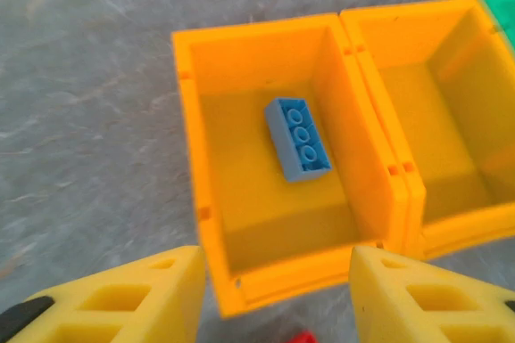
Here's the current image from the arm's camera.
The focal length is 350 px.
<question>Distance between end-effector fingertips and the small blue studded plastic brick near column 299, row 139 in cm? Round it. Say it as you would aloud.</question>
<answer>sixteen centimetres</answer>
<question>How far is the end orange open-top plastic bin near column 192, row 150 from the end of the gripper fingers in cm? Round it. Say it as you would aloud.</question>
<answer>twelve centimetres</answer>
